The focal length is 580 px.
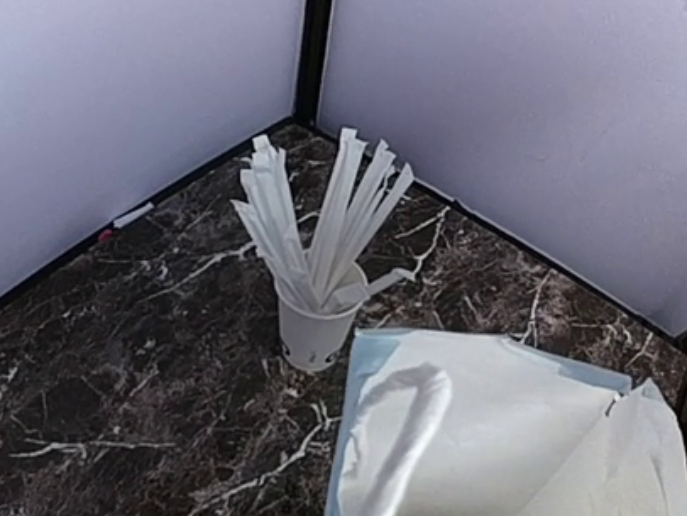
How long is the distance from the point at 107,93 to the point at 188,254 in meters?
0.222

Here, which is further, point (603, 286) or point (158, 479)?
point (603, 286)

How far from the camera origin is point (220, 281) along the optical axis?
679 mm

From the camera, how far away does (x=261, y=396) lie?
0.577m

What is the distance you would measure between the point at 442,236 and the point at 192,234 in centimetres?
33.6

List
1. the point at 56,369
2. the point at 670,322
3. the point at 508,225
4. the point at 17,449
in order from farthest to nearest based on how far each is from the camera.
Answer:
the point at 508,225
the point at 670,322
the point at 56,369
the point at 17,449

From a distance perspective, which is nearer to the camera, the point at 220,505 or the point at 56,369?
the point at 220,505

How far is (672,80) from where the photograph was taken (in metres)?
0.615

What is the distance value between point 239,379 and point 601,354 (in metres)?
0.446

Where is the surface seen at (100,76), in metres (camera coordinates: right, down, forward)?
(-0.278, -0.214, 0.612)

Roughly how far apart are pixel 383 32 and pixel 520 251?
38.3cm

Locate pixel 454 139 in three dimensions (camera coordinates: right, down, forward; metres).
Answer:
(0.170, -0.181, 0.867)

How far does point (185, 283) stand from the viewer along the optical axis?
66.8 cm

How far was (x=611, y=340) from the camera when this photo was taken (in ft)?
2.298

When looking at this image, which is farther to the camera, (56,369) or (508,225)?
(508,225)

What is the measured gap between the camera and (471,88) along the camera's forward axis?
2.633ft

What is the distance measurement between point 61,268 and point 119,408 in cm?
21.9

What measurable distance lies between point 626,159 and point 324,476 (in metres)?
0.553

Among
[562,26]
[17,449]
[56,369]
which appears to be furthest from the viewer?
[562,26]

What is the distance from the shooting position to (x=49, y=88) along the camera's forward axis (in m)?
0.560

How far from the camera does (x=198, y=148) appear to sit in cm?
82.9

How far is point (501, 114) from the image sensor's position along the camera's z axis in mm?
794

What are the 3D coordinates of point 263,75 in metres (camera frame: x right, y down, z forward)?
(-0.122, -0.284, 0.866)
